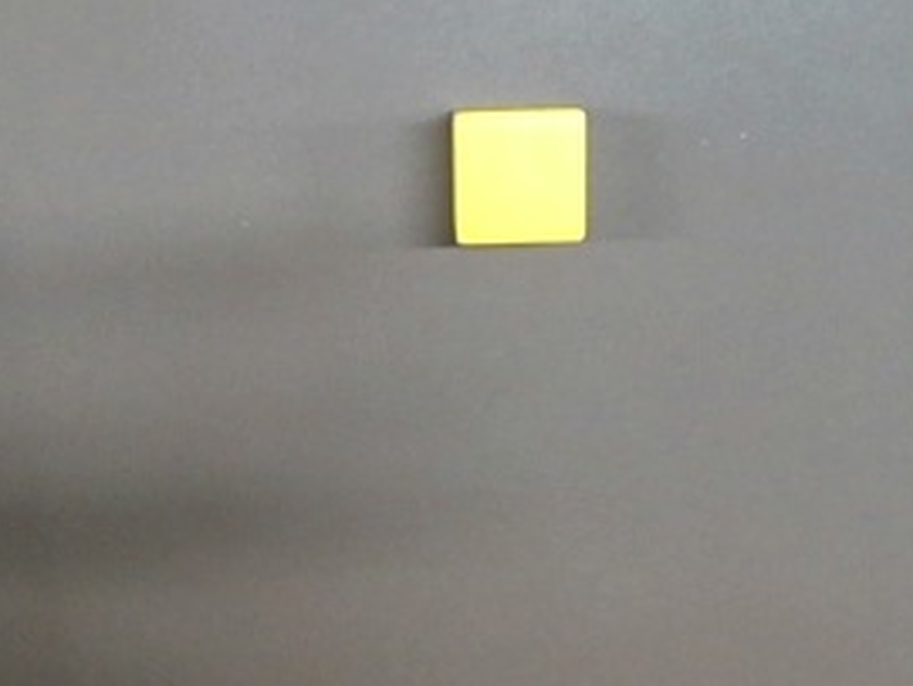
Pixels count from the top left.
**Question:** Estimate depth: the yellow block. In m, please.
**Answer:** The yellow block sits about 0.513 m away.

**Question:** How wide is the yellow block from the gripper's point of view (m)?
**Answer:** It measures about 0.052 m.

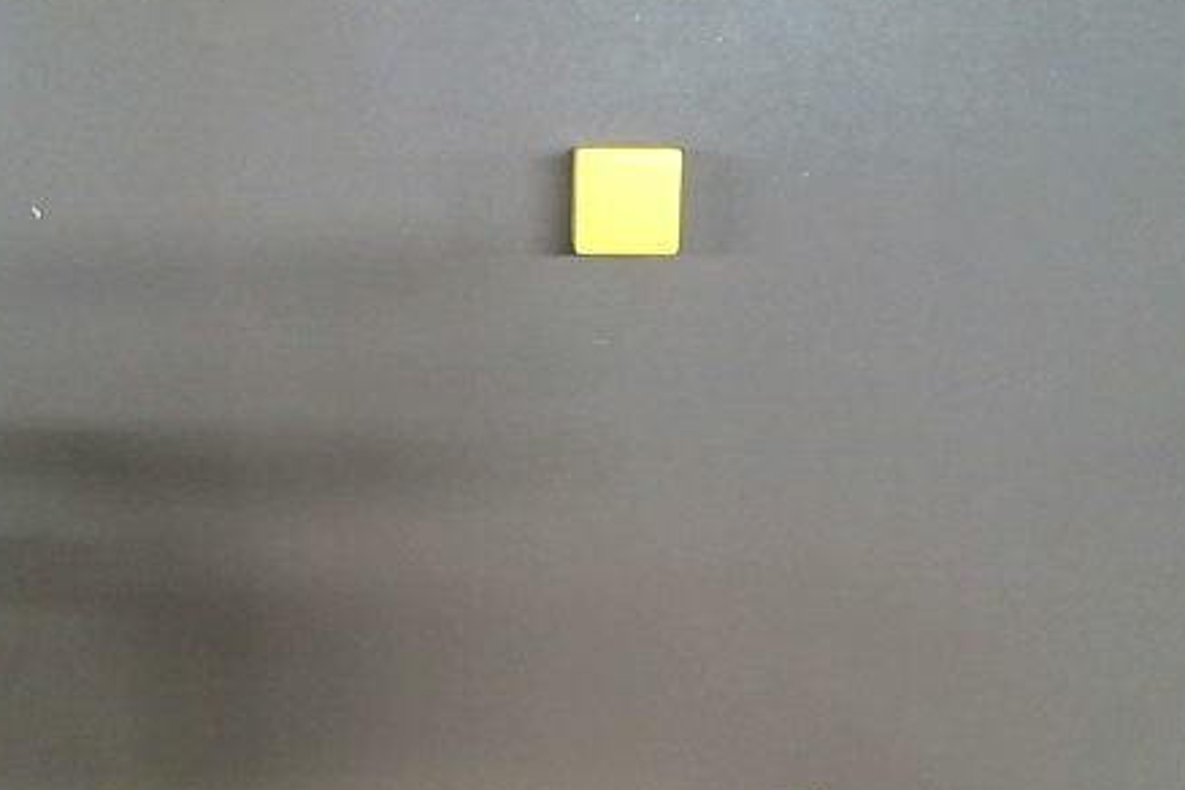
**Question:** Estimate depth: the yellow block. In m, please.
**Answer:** The yellow block sits about 0.517 m away.

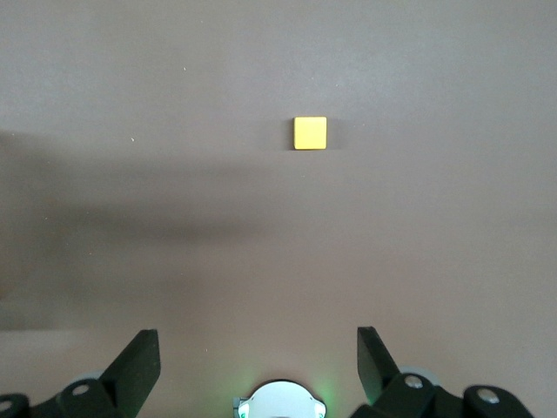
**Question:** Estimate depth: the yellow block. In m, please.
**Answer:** The yellow block sits about 0.554 m away.

